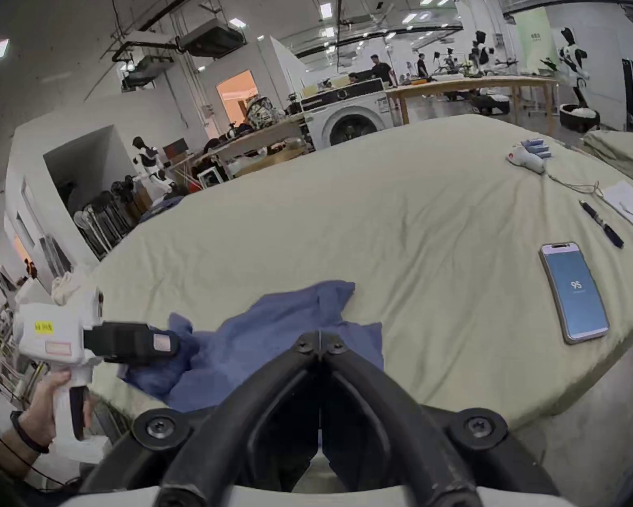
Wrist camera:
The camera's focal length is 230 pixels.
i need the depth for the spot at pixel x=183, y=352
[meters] 0.268 m
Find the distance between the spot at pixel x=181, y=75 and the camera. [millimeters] 4152 mm
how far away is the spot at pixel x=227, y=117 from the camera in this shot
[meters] 5.502 m
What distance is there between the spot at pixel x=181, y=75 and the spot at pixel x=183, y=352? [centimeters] 704.8 cm
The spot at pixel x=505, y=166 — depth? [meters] 0.410 m
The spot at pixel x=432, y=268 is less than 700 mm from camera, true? yes
